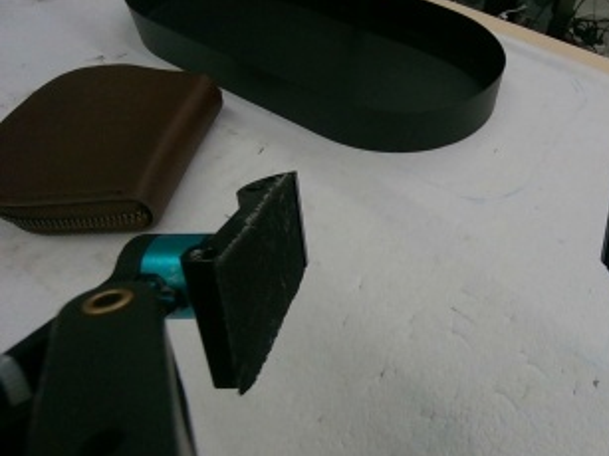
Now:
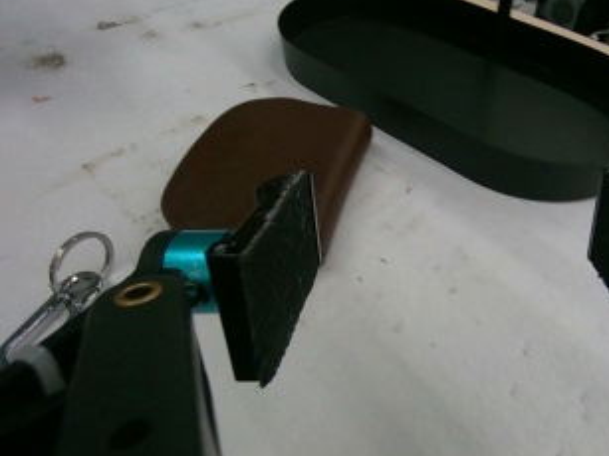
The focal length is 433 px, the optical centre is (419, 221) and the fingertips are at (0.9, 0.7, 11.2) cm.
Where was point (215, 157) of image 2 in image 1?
[35, 126]
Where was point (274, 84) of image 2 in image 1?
[126, 56]
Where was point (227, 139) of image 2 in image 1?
[51, 109]
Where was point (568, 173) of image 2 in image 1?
[421, 123]
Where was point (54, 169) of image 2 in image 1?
out of view
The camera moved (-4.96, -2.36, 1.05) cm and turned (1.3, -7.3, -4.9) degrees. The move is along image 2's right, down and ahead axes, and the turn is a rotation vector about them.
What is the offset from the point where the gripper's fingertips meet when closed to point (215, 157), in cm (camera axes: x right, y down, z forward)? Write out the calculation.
In image 1: (35, 126)
Lens distortion: small
With the camera's turn undone = (35, 126) rotated by (-1.3, 7.3, 4.9) degrees = (133, 118)
Disparity in x = 133 − 215 = -82 px
Pixels from centre = 133 − 419 = -286 px
Depth = (focal length × move right − pixels from centre × move ahead) ÷ disparity = (433 × (-4.96) − (-286) × 1.05) ÷ (-82) = (-2147.68 − (-300.3)) ÷ (-82) = -1847.38 ÷ (-82) = 22.5 cm
Right of the camera ≈ -10.8 cm
Down from the camera ≈ -3.4 cm
Offset = (right, down, depth) − fingertips = (-10.8, -3.4, 22.5) − (0.9, 0.7, 11.2) = (-11.7, -4.1, 11.3) cm
Would the fingertips close on that exact spot? no
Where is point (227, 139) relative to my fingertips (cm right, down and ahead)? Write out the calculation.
In image 1: (51, 109)
Lens distortion: small
With the camera's turn undone = (51, 109) rotated by (-1.3, 7.3, 4.9) degrees = (148, 103)
Disparity in x = 148 − 227 = -79 px
Pixels from centre = 148 − 419 = -271 px
Depth = (focal length × move right − pixels from centre × move ahead) ÷ disparity = (433 × (-4.96) − (-271) × 1.05) ÷ (-79) = (-2147.68 − (-284.55)) ÷ (-79) = -1863.13 ÷ (-79) = 23.6 cm
Right of the camera = (x − centre x) × depth ÷ focal length = (227 − 419) × 23.6 ÷ 433 = -10.5 cm
Down from the camera = (y − centre y) × depth ÷ focal length = (139 − 221) × 23.6 ÷ 433 = -4.5 cm
Offset = (right, down, depth) − fingertips = (-10.5, -4.5, 23.6) − (0.9, 0.7, 11.2) = (-11.4, -5.2, 12.4) cm
Would the fingertips close on that exact spot? no
